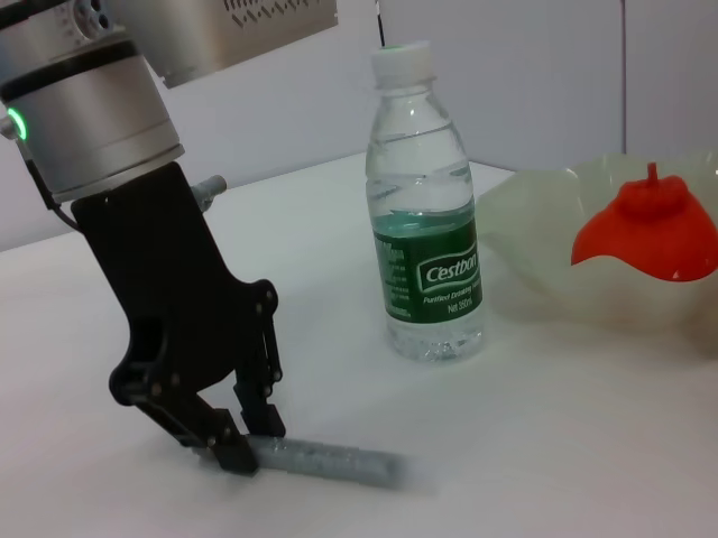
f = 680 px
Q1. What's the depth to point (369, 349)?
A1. 0.442 m.

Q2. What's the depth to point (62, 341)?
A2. 0.524 m.

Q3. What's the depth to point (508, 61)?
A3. 0.695 m.

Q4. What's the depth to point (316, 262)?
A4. 0.595 m.

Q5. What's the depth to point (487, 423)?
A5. 0.352 m.

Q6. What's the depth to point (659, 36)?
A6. 0.532 m.

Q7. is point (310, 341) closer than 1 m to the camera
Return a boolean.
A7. True

